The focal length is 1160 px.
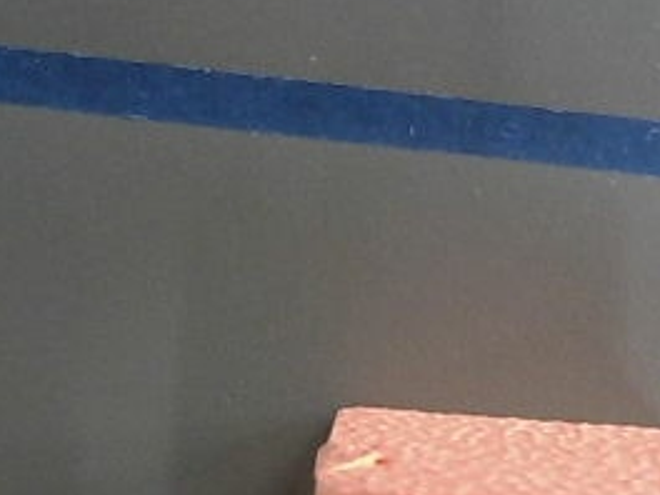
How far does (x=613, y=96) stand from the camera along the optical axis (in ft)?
0.663

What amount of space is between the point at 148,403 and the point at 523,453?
0.069 metres

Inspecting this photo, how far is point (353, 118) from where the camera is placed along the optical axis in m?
0.205

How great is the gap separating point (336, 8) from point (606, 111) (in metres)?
0.051

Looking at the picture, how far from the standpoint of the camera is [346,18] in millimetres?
204

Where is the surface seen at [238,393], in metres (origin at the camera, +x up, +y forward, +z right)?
(-0.026, 0.208, -0.016)

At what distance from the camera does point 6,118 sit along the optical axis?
0.686 feet

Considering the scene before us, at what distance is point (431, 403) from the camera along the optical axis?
0.206 m

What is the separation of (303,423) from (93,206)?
5.3 cm

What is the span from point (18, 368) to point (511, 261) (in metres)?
0.088

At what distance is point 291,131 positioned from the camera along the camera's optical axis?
0.206 metres

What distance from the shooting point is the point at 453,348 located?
20.5cm

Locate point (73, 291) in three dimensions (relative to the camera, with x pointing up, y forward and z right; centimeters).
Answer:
(-0.8, 20.9, -4.4)

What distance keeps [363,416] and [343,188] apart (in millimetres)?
40

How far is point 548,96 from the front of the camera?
7.98 inches

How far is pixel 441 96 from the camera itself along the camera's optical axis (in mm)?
204

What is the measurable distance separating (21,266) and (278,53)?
0.058m

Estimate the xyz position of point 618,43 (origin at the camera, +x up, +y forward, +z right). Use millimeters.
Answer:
(36, 202, 51)
